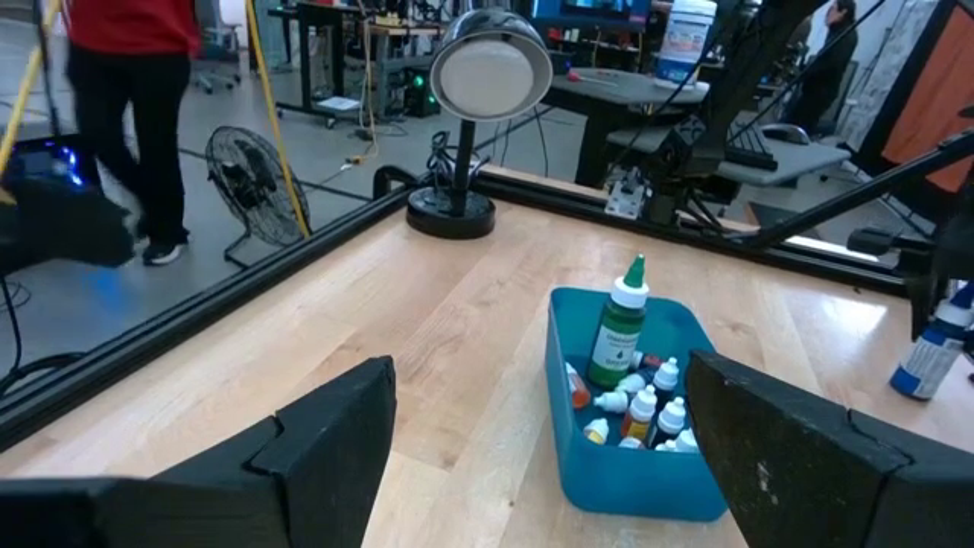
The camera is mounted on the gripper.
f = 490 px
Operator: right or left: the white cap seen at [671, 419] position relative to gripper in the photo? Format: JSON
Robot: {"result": "right"}
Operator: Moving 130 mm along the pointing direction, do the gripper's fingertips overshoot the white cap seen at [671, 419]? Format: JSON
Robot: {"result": false}
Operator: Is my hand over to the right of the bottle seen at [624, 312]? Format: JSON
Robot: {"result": false}
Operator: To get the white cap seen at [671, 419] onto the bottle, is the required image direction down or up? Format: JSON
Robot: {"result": "up"}
